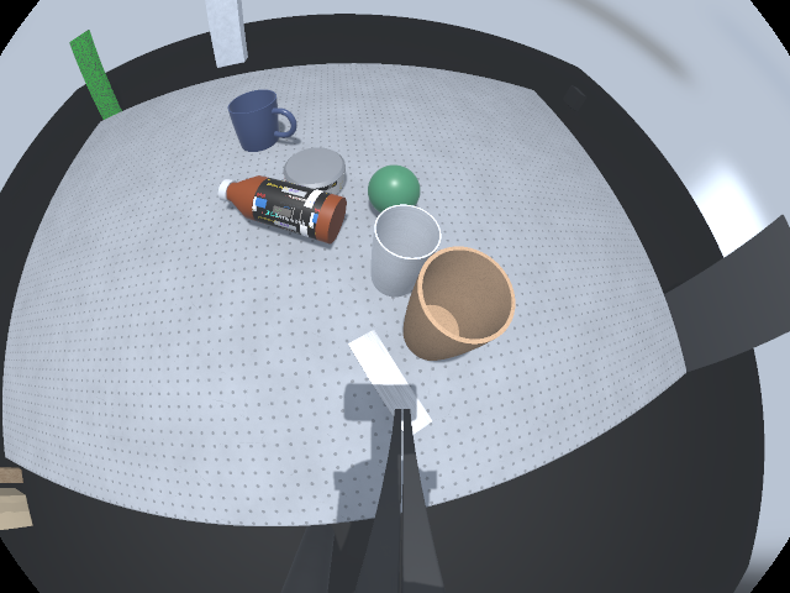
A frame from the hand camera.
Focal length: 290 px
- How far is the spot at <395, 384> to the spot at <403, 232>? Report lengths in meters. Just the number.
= 0.160
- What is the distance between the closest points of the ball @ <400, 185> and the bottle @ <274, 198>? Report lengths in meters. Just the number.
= 0.029
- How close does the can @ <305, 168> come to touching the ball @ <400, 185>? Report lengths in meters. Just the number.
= 0.040
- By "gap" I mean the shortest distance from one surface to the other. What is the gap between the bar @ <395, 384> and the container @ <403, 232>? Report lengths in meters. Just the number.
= 0.043
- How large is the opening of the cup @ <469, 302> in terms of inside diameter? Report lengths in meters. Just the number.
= 0.075
